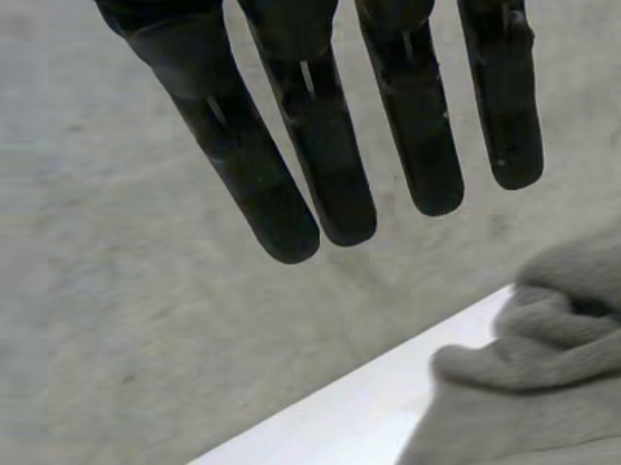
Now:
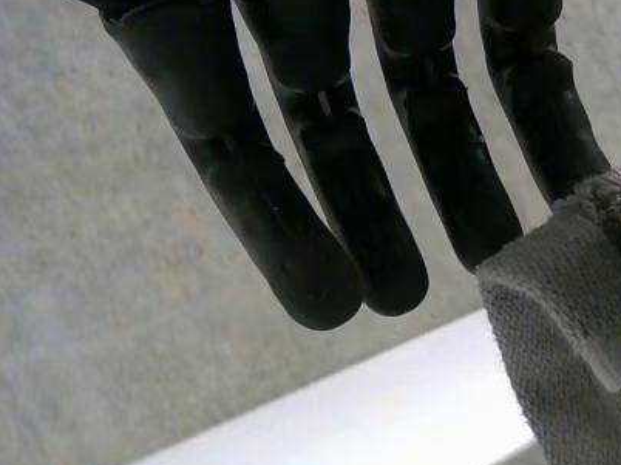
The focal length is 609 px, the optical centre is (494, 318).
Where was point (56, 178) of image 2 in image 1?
out of view
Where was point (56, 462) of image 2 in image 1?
out of view
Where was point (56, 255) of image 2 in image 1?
out of view
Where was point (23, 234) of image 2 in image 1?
out of view
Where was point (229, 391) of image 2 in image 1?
out of view
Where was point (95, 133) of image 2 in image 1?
out of view
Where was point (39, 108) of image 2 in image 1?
out of view
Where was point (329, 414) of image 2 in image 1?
out of view
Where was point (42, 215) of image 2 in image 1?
out of view
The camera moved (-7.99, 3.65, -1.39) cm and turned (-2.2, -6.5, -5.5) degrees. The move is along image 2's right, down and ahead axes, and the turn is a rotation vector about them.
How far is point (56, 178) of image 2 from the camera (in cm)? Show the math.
Same point in image 1: out of view, so can't triangulate
Depth by eye ≈ 53.0 cm
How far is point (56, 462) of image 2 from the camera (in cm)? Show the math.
Same point in image 1: out of view, so can't triangulate
Depth by eye ≈ 57.2 cm
